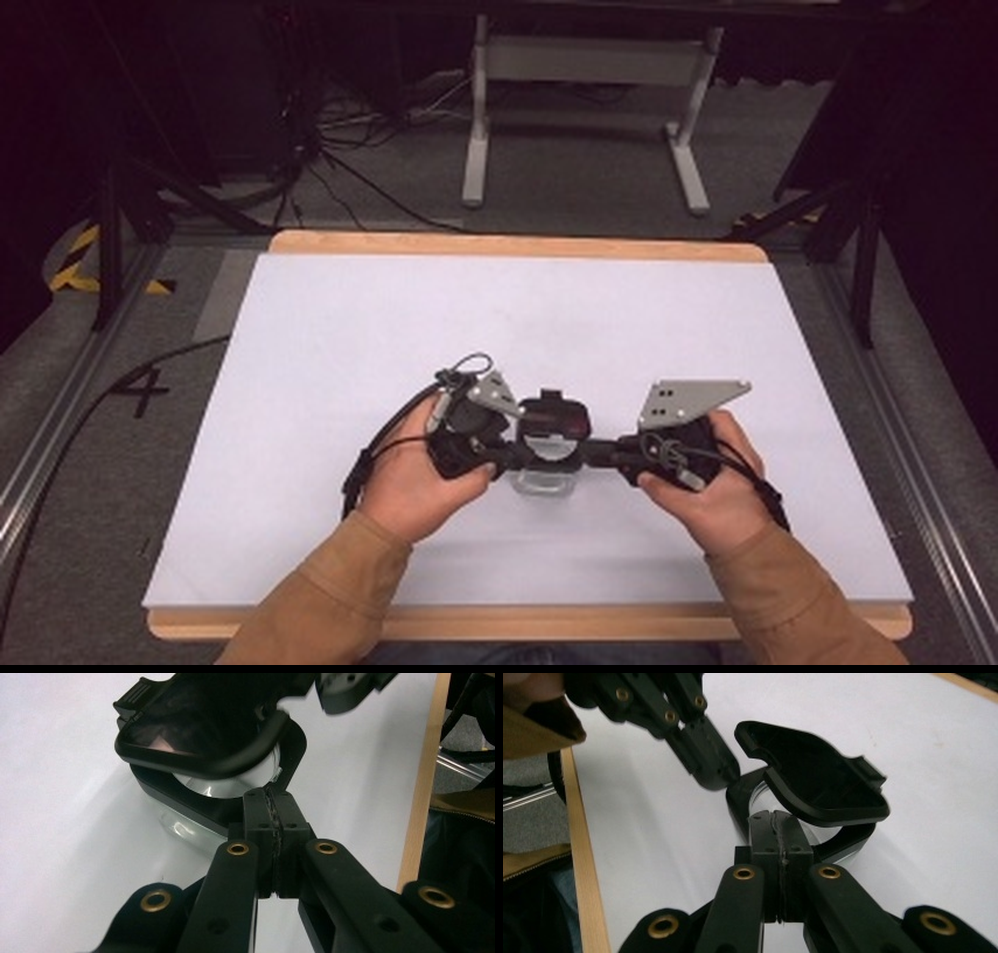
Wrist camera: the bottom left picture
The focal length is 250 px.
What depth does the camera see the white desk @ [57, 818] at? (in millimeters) 183 mm.
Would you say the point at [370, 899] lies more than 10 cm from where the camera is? No.
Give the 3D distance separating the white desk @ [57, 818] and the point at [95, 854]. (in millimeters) 41 mm.
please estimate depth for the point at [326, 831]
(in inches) 8.2 in.
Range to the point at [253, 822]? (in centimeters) 8.7 cm.
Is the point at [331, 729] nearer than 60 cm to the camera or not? Yes.
